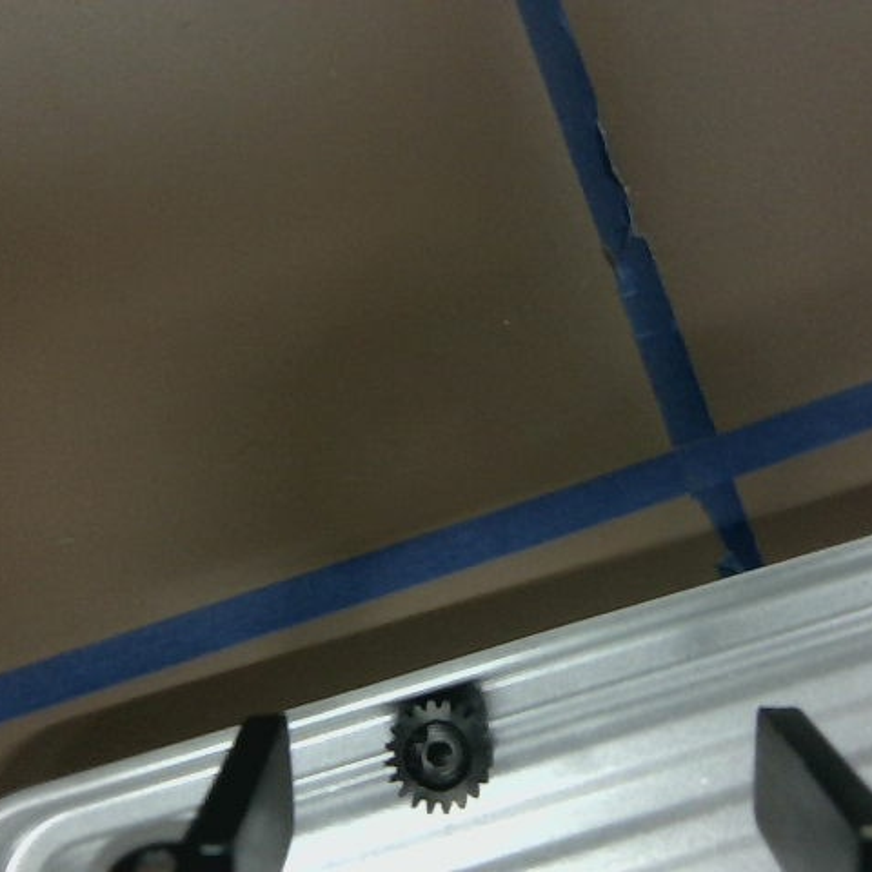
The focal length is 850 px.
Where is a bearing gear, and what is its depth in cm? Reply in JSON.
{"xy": [442, 749], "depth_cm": 16.9}
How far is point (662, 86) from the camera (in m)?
0.192
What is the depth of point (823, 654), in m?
0.178
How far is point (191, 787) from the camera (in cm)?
17.4
